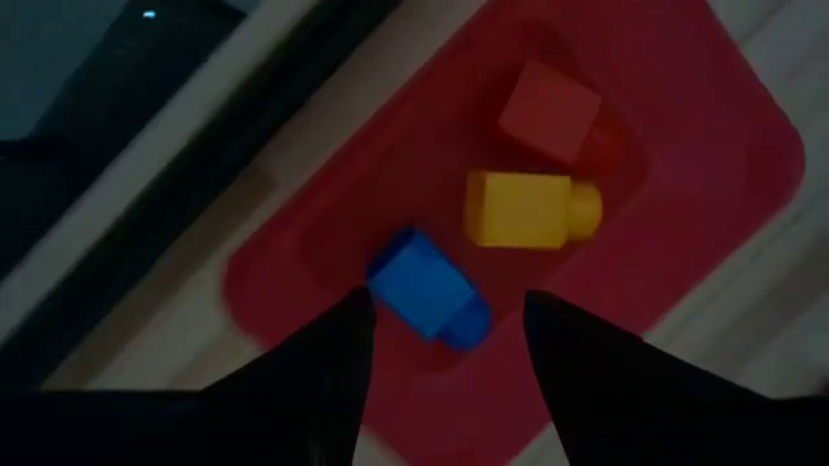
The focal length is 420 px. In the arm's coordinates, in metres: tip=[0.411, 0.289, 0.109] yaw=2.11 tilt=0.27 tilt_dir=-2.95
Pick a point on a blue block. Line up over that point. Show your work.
Blue block: at (419, 284)
Spot straight below the gripper: (427, 269)
Gap right in the image ≈ -0.004 m
Gap up in the image ≈ -0.006 m
Image right, in the arm's axes = (cos(yaw), sin(yaw)) = (cos(2.11), sin(2.11)) = (-0.513, 0.858)
Image up, in the arm's axes = (-sin(yaw), cos(yaw)) = (-0.858, -0.513)
Move = gap right × image right + gap up × image up = -0.004 × (-0.513, 0.858) + (-0.006) × (-0.858, -0.513) = (0.007, 0.000) m
Target = tip + move = (0.411, 0.289) + (0.007, 0.000) = (0.418, 0.289) m
Distance to move = √(0.007² + 0.000²) = 0.007 m
Already lined up (within 0.02 m)? 0.007 < 0.02, so yes
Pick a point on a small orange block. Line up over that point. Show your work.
Small orange block: at (548, 117)
Spot straight below the gripper: (427, 269)
Gap right in the image ≈ 0.049 m
Gap up in the image ≈ 0.062 m
Image right, in the arm's axes = (cos(yaw), sin(yaw)) = (cos(2.11), sin(2.11)) = (-0.513, 0.858)
Image up, in the arm's axes = (-sin(yaw), cos(yaw)) = (-0.858, -0.513)
Move = gap right × image right + gap up × image up = 0.049 × (-0.513, 0.858) + 0.062 × (-0.858, -0.513) = (-0.078, 0.010) m
Target = tip + move = (0.411, 0.289) + (-0.078, 0.010) = (0.333, 0.299) m
Distance to move = √((-0.078)² + 0.010²) = 0.079 m
Already lined up (within 0.02 m)? 0.079 ≥ 0.02, so no
